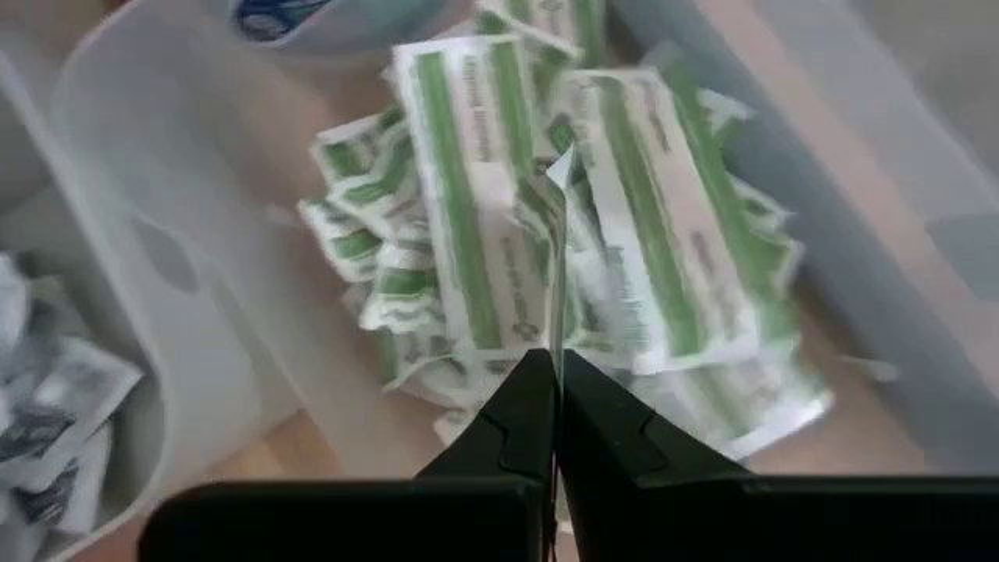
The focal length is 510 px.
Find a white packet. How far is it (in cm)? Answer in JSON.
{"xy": [81, 392], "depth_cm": 16.9}
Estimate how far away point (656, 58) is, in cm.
14.3
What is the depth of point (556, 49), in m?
0.14
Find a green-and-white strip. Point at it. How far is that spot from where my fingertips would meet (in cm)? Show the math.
Where the fingertips would meet: at (558, 366), depth: about 10.9 cm
Green-and-white strip: at (462, 75), depth: about 13.8 cm
Ahead = object depth - fingertip depth = 13.8 - 10.9 = 2.9 cm
Right of the fingertips: about -2.3 cm
Down from the fingertips: about -7.5 cm
Straight-line distance = sqrt(ahead^2 + right^2 + down^2) = sqrt(2.9^2 + (-2.3)^2 + (-7.5)^2) = 8.4 cm
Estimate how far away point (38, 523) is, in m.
0.17
